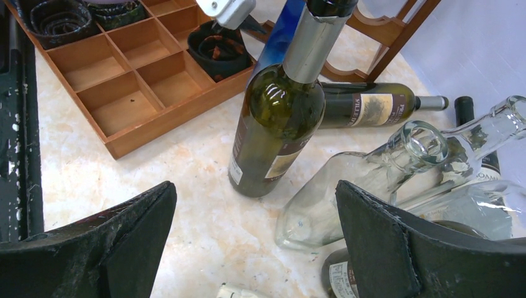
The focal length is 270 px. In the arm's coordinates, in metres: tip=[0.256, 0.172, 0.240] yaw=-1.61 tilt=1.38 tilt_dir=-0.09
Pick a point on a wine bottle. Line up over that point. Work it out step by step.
Wine bottle: at (283, 103)
Going straight down, the gripper lands at: (217, 251)
Gap right in the picture ≈ 0.028 m
Gap up in the picture ≈ 0.083 m
Picture right, in the arm's axes = (cos(yaw), sin(yaw)) = (cos(-1.61), sin(-1.61)) = (-0.039, -0.999)
Picture up, in the arm's axes = (-sin(yaw), cos(yaw)) = (0.999, -0.039)
Move = gap right * picture right + gap up * picture up = 0.028 * (-0.039, -0.999) + 0.083 * (0.999, -0.039) = (0.082, -0.031) m
New position = tip + move = (0.256, 0.172) + (0.082, -0.031) = (0.338, 0.141) m
Distance to move = sqrt(0.082^2 + (-0.031)^2) = 0.088 m
Lined up already (within 0.02 m)? 0.088 >= 0.02, so no
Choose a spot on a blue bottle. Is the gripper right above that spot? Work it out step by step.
Blue bottle: at (273, 54)
Going straight down, the gripper lands at: (217, 251)
Gap right in the picture ≈ 0.058 m
Gap up in the picture ≈ 0.288 m
Picture right, in the arm's axes = (cos(yaw), sin(yaw)) = (cos(-1.61), sin(-1.61)) = (-0.039, -0.999)
Picture up, in the arm's axes = (-sin(yaw), cos(yaw)) = (0.999, -0.039)
Move = gap right * picture right + gap up * picture up = 0.058 * (-0.039, -0.999) + 0.288 * (0.999, -0.039) = (0.285, -0.069) m
New position = tip + move = (0.256, 0.172) + (0.285, -0.069) = (0.541, 0.103) m
Distance to move = sqrt(0.285^2 + (-0.069)^2) = 0.293 m
Lined up (within 0.02 m)? 0.293 >= 0.02, so no
